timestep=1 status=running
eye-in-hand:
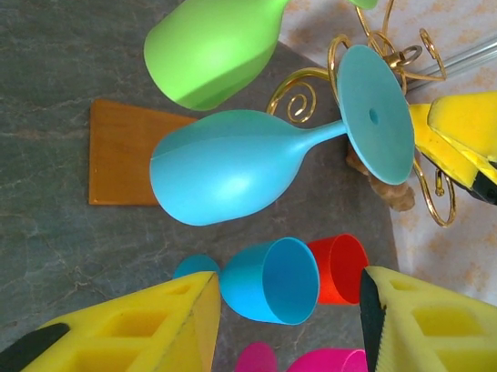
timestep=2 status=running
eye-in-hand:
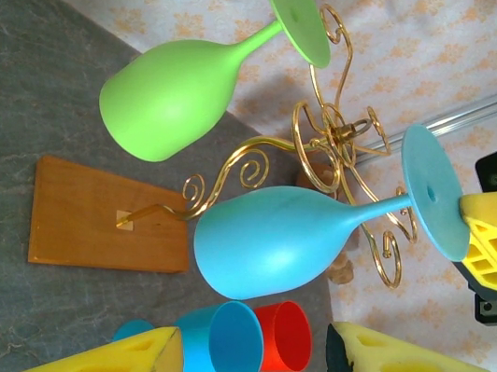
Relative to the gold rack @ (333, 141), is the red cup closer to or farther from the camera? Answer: Farther.
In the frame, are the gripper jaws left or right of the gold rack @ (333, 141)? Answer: Left.
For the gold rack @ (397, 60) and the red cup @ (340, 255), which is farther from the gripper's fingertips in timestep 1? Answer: The red cup.
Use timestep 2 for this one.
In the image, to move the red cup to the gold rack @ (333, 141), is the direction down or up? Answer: Up.
